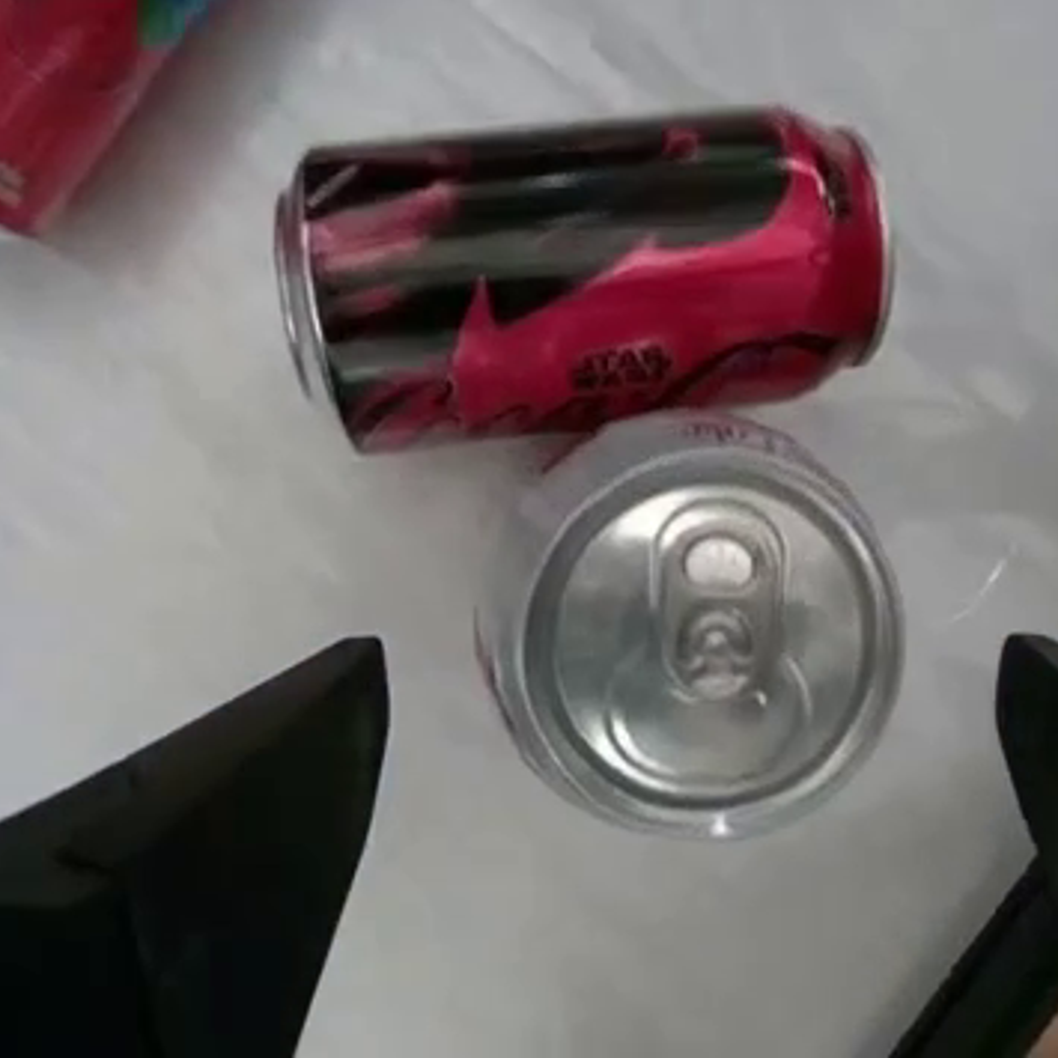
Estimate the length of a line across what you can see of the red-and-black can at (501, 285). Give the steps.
Actual span ≈ 11.7 cm
Edge pixels: (284, 305), (887, 251)
Span in pixels = √((887 - 284)² + (305 - 251)²) = 605 px
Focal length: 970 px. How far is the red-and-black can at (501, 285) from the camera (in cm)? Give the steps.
Depth = focal length · actual span / span in pixels = 970 · 11.7 / 605 = 18.8 cm
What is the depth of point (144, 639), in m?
0.25
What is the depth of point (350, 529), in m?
0.25
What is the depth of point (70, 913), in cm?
5.4
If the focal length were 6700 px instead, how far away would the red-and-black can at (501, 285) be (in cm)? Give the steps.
Depth = focal length · actual span / span in pixels = 6700 · 11.7 / 605 = 129.6 cm
